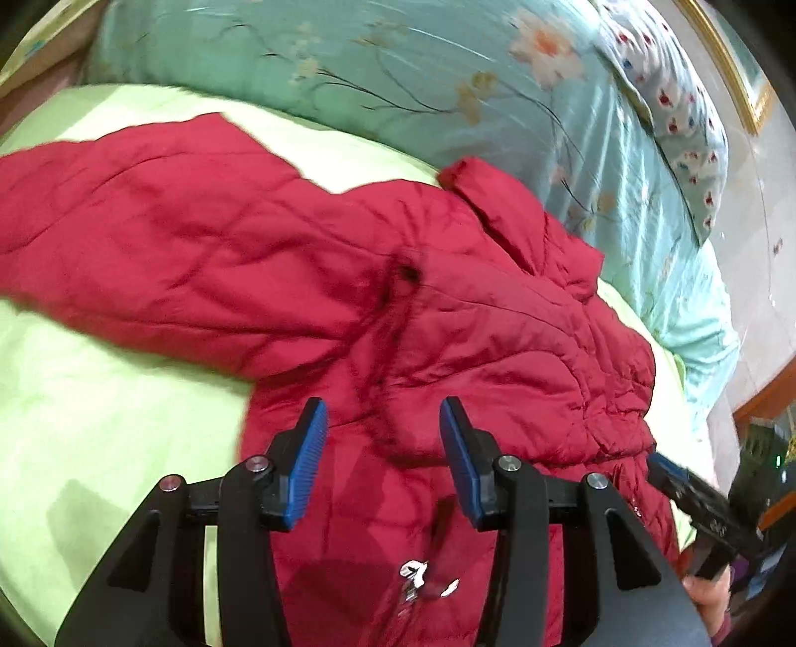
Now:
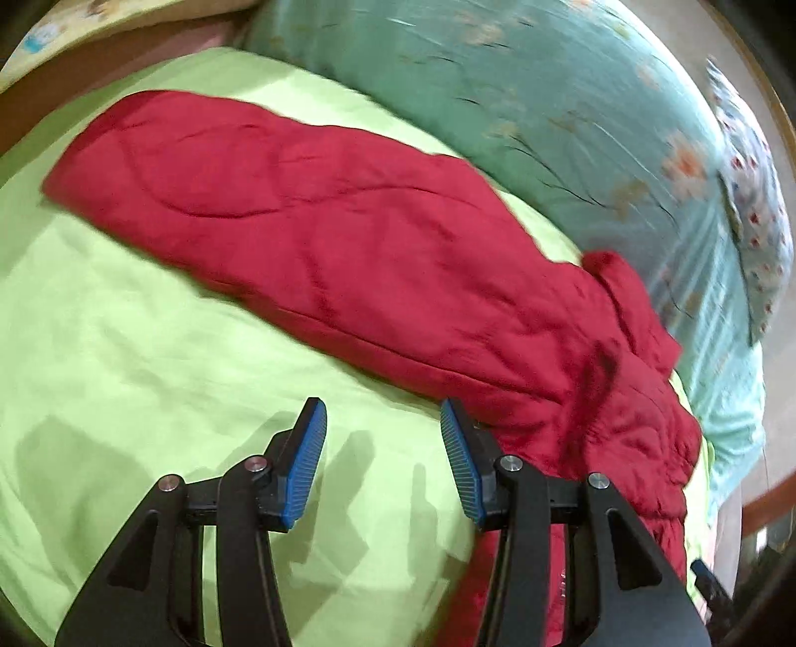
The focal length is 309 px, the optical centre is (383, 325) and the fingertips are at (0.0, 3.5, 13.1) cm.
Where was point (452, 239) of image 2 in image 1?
[159, 194]
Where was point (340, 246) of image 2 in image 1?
[81, 238]
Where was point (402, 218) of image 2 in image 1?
[124, 195]
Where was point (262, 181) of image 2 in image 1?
[44, 206]
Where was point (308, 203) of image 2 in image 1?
[69, 212]
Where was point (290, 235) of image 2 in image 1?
[53, 243]
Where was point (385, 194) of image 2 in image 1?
[118, 179]
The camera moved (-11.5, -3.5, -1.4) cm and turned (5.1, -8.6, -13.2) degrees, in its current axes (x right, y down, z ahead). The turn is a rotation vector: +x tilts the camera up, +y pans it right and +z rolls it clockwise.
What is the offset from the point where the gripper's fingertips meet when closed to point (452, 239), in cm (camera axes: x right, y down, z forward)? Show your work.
In image 1: (159, 194)
Lens distortion: too large to triangulate
Depth ≈ 15.3 cm
Right of the camera ≈ 3.6 cm
Down from the camera ≈ -4.5 cm
Offset = (right, down, depth) - fingertips = (3.6, -4.5, 15.3) - (0.0, 3.5, 13.1) = (3.6, -8.0, 2.2) cm
Between the fingers? no
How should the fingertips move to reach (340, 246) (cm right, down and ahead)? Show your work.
In image 1: (81, 238)
Lens distortion: too large to triangulate
Depth ≈ 14.3 cm
Right of the camera ≈ -2.1 cm
Down from the camera ≈ -3.8 cm
Offset = (right, down, depth) - fingertips = (-2.1, -3.8, 14.3) - (0.0, 3.5, 13.1) = (-2.1, -7.3, 1.2) cm
Between the fingers? no
